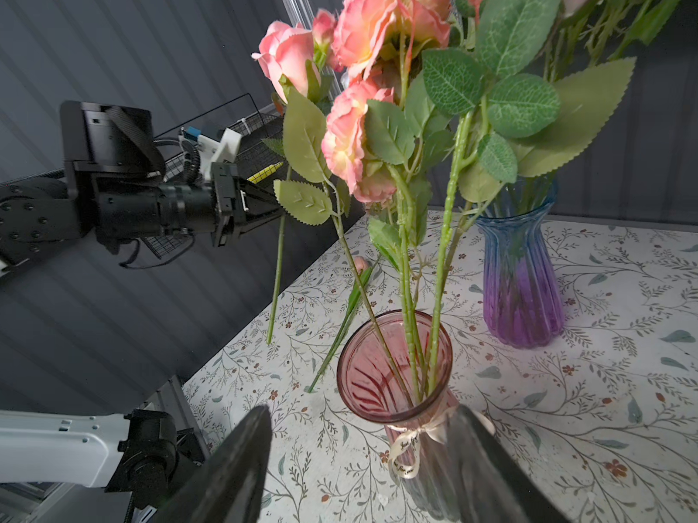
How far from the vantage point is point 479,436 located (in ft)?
0.247

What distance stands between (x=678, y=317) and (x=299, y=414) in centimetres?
55.4

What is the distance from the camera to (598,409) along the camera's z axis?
0.333 m

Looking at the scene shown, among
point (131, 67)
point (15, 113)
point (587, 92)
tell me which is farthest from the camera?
point (131, 67)

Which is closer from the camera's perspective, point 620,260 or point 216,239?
point 216,239

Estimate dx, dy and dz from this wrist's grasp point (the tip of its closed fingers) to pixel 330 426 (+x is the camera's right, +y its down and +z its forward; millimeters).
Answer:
(-30, 189, 365)

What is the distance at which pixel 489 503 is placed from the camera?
0.067 metres

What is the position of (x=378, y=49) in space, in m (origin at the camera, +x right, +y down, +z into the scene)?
(0.016, -0.105, 0.153)

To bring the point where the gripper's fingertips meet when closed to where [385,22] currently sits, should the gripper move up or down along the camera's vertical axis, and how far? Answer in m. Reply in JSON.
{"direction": "up", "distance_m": 0.168}

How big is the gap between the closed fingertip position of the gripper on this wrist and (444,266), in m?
0.145

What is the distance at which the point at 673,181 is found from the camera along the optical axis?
453 millimetres

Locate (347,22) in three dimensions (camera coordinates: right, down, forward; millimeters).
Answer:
(-1, -125, 160)

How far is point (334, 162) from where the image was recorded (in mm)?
196

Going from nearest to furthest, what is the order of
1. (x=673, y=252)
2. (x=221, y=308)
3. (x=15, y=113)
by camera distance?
(x=673, y=252) → (x=15, y=113) → (x=221, y=308)

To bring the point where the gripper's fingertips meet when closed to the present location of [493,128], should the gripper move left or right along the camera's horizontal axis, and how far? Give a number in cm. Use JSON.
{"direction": "right", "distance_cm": 8.7}

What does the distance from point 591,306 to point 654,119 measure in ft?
0.940

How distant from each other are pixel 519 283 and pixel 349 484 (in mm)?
327

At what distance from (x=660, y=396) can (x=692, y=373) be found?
0.156 feet

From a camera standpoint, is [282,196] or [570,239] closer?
[282,196]

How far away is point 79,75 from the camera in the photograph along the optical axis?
0.533 m

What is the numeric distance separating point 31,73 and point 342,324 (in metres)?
0.665

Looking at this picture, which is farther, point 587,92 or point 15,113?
point 15,113

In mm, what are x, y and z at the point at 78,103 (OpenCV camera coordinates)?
(-244, -135, 273)

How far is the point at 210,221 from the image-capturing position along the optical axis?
35.2 cm

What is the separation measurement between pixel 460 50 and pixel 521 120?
0.050 meters

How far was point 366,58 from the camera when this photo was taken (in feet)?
0.551

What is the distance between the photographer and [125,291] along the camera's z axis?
0.640 meters
